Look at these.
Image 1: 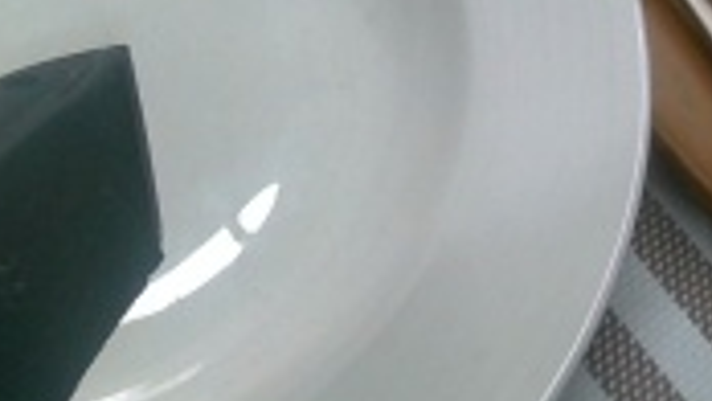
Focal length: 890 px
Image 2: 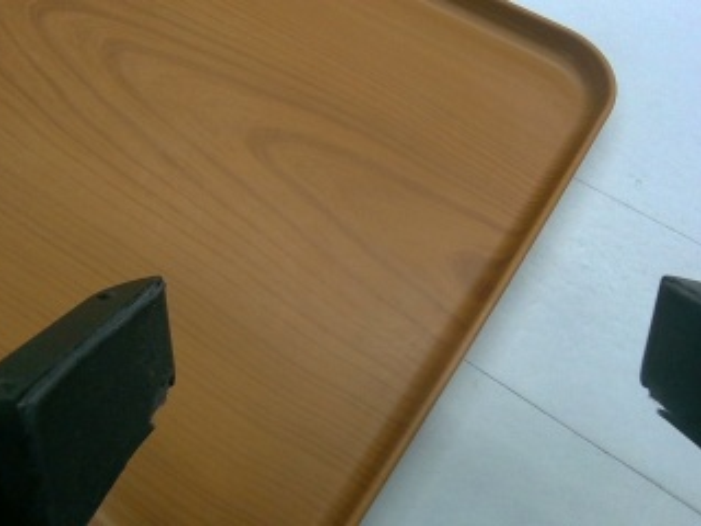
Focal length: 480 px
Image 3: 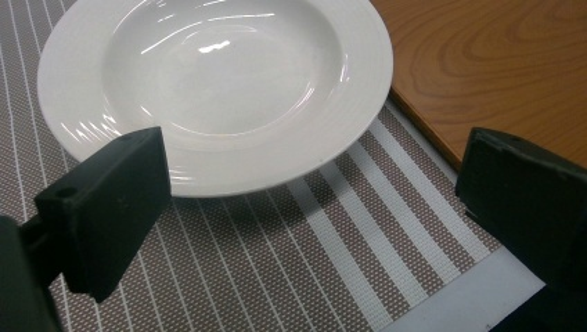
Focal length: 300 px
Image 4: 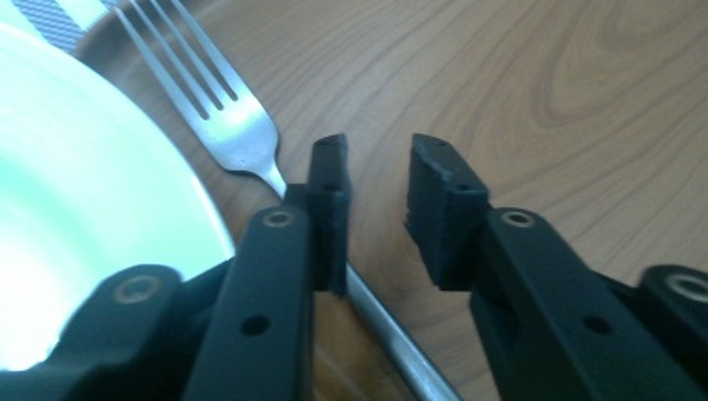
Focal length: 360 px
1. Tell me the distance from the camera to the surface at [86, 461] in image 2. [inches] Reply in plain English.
Roughly 2.6 inches from the viewpoint.
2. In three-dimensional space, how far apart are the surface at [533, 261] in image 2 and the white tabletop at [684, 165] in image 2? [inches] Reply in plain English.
The distance is about 3.4 inches.
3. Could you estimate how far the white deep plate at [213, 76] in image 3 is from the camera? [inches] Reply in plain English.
I'd estimate 8.3 inches.
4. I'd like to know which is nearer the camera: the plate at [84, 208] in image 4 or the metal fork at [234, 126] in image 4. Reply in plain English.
It's the plate.
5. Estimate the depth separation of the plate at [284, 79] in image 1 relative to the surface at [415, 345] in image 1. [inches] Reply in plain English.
The gap is 1.7 inches.
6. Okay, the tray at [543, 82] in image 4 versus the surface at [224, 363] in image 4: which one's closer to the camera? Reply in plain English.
Closer: the surface at [224, 363] in image 4
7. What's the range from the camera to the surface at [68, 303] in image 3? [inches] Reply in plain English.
5.8 inches.
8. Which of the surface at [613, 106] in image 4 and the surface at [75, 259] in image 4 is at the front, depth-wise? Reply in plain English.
The surface at [75, 259] in image 4 is in front.
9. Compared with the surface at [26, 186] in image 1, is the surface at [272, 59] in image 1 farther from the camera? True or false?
True
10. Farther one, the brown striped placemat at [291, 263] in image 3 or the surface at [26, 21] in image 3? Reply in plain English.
The surface at [26, 21] in image 3 is further.
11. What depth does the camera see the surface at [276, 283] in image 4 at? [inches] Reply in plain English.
2.4 inches from the camera.
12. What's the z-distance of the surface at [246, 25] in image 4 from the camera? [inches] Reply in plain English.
About 5.2 inches.
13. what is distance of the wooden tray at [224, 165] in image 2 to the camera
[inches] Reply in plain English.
7.8 inches.
